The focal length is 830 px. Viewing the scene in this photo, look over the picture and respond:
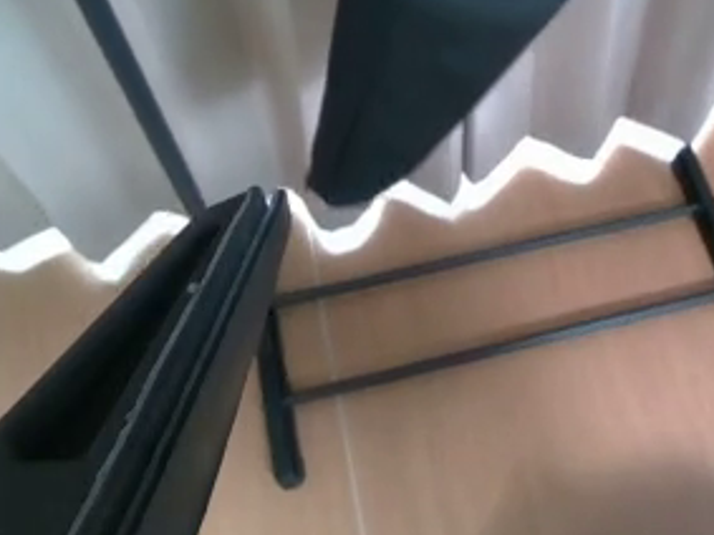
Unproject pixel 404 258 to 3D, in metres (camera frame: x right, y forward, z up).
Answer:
(0.085, 1.424, 0.016)

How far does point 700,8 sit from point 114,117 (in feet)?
2.78

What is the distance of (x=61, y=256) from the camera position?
1.52 m

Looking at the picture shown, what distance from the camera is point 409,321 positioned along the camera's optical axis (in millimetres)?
1371

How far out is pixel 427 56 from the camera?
58.4 centimetres

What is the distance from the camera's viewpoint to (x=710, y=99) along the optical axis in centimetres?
130.8

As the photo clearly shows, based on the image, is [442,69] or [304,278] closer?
[442,69]

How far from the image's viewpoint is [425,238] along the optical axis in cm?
143.7

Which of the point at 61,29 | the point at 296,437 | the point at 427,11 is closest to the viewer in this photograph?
the point at 427,11

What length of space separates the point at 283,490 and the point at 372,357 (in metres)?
0.24

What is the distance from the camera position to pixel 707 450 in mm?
1208

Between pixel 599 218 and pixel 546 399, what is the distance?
1.144 ft

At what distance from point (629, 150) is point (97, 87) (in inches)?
34.99

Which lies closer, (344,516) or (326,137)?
(326,137)

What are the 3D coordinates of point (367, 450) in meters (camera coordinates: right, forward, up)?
(0.019, 1.288, -0.277)

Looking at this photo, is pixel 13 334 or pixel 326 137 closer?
pixel 326 137

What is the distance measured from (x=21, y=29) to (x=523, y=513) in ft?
2.98

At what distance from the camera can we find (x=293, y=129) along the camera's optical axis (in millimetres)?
1232

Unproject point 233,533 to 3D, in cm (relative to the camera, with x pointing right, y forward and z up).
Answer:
(-17.1, 126.2, -38.4)

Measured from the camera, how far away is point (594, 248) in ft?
4.55

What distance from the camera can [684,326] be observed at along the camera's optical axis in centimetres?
130.4

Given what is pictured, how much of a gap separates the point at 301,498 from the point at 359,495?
0.279ft

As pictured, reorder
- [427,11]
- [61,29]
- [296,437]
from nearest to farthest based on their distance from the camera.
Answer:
[427,11] < [61,29] < [296,437]
